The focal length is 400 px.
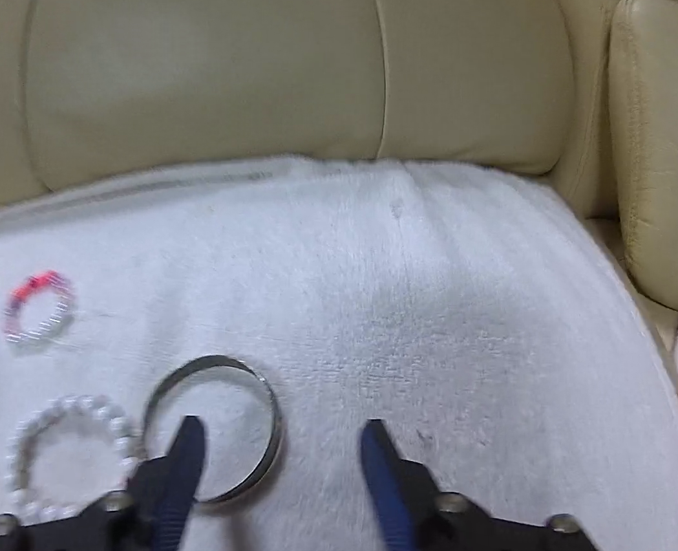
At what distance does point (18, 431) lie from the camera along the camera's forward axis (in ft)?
0.428

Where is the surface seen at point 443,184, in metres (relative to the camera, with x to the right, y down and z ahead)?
(0.075, -0.065, 0.272)

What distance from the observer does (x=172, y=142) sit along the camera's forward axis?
0.256 m

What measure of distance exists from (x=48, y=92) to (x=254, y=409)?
0.280 metres

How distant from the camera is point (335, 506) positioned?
0.125 m

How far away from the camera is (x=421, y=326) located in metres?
0.182

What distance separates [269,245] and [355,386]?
0.313ft

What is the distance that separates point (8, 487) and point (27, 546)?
109mm

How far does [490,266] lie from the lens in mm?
215

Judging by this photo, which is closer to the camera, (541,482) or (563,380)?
(541,482)

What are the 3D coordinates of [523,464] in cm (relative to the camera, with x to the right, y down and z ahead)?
(7.8, 7.3, 13.6)

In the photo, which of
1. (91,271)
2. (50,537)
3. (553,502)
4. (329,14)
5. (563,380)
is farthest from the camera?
(329,14)

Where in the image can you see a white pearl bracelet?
(66, 410)

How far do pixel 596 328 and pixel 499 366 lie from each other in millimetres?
77

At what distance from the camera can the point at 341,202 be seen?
24.4 centimetres

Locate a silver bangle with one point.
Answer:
[209,363]

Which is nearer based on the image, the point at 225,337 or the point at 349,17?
the point at 225,337

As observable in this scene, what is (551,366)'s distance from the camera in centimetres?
17.0

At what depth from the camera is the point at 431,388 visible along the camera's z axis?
16.0 centimetres
